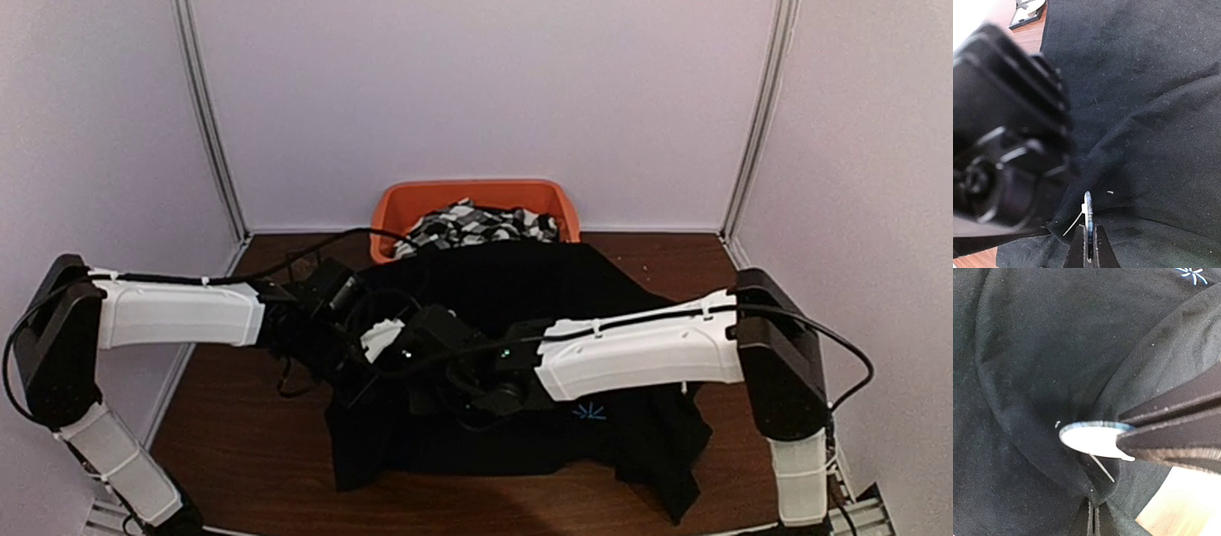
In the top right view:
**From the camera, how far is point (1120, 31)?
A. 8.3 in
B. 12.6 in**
A.

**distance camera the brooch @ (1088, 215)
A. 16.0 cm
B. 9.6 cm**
B.

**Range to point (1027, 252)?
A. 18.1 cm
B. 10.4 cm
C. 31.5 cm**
A.

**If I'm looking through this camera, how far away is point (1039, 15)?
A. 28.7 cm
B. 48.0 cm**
A.

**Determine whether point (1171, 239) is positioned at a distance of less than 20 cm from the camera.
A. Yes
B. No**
A.

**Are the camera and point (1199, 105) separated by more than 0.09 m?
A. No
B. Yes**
B.

